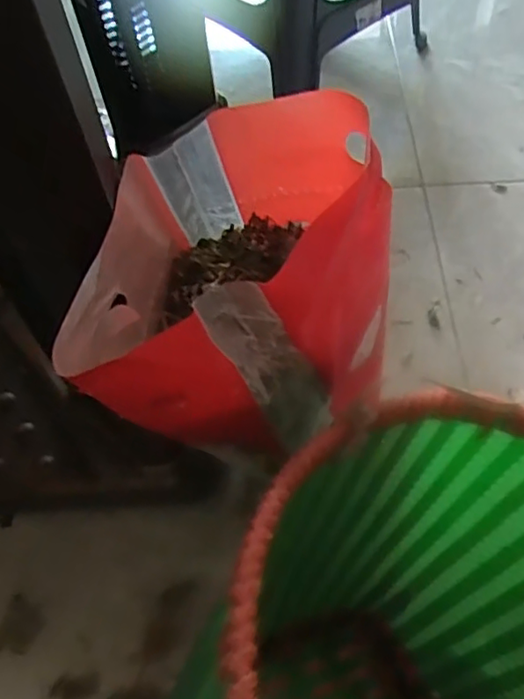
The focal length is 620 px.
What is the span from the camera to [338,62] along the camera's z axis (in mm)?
1147

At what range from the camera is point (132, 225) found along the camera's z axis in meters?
0.394

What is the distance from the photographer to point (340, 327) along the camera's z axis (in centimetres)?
40.1

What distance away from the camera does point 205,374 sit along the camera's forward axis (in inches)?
14.33

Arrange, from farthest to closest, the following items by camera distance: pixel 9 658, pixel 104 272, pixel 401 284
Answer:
pixel 401 284 → pixel 9 658 → pixel 104 272

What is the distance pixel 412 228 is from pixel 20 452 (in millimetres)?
611

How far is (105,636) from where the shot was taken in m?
0.620

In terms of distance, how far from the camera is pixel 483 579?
1.658 feet

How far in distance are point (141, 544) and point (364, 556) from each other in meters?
0.263

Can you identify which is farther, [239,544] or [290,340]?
[239,544]

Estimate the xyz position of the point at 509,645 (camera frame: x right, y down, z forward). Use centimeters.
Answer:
(19.9, 23.8, 49.6)

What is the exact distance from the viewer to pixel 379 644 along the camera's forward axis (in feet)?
1.924

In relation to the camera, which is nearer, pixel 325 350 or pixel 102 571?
pixel 325 350

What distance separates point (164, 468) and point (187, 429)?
209 millimetres

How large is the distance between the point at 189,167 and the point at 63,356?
5.92 inches

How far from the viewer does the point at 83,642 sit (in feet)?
2.026

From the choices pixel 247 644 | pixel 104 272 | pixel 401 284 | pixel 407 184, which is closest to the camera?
pixel 247 644

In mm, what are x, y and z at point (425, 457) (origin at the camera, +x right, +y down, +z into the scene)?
(118, 78, 448)

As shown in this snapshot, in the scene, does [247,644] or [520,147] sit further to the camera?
[520,147]

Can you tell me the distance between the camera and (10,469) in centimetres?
64.7

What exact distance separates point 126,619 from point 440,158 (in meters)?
0.805

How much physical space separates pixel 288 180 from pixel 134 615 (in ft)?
1.502

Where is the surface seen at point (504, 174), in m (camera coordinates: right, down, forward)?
(0.378, -0.273, 0.957)
